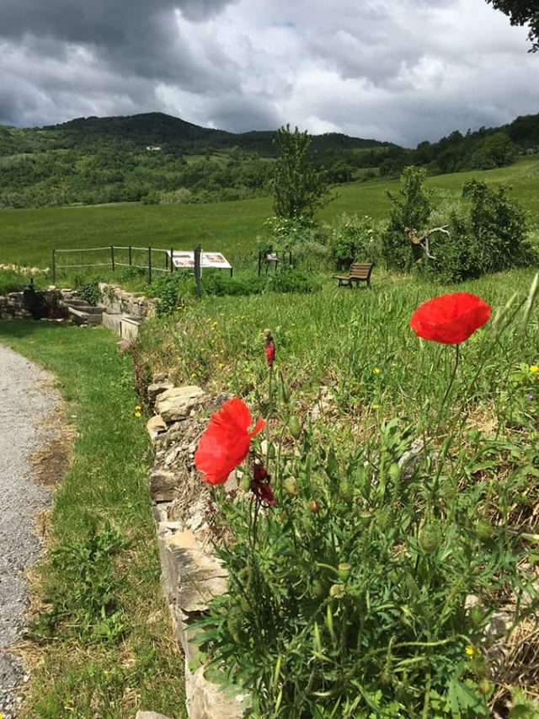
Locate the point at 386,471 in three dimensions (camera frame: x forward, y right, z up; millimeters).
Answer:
(1807, 395, -379)

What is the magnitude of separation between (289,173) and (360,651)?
22582 millimetres

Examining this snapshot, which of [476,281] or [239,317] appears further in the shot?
[476,281]

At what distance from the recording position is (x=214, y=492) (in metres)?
2.09

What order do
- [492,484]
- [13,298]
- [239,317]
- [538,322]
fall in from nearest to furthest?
1. [492,484]
2. [538,322]
3. [239,317]
4. [13,298]

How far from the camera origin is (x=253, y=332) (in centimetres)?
539

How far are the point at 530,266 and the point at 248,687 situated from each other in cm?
1449

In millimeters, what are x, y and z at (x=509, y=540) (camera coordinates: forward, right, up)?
(1718, 771, -583)

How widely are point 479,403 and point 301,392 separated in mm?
1144

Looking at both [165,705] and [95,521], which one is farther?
[95,521]

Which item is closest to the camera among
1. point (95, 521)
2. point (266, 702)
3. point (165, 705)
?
point (266, 702)

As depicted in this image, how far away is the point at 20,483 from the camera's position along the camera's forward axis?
5.23 m

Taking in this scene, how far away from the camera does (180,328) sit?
6863mm

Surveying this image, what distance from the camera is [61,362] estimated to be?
10.7 metres

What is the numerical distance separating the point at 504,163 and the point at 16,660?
6707 centimetres

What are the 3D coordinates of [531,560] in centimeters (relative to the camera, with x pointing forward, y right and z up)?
(170, 84, -64)

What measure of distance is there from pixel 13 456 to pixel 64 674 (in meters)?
3.58

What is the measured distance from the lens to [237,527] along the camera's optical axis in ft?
6.41

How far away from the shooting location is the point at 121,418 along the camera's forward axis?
22.3 feet

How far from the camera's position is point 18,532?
431 centimetres

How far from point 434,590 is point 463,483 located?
72cm

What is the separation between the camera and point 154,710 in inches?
100.0

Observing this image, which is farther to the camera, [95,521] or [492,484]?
[95,521]
